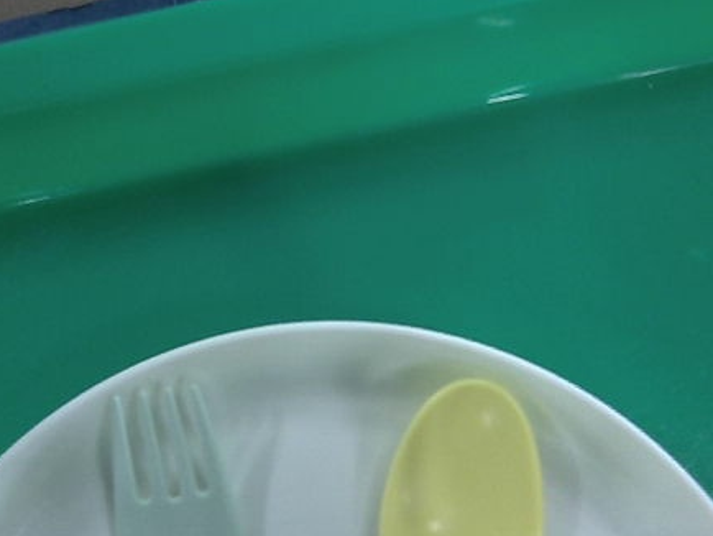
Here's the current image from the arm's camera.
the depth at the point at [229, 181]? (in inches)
6.8 in
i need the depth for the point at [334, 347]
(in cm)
15.7 cm
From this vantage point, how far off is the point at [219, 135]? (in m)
0.166 m
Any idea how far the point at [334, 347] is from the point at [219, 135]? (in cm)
5.3 cm
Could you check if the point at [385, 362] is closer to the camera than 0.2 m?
yes
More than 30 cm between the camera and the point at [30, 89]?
no
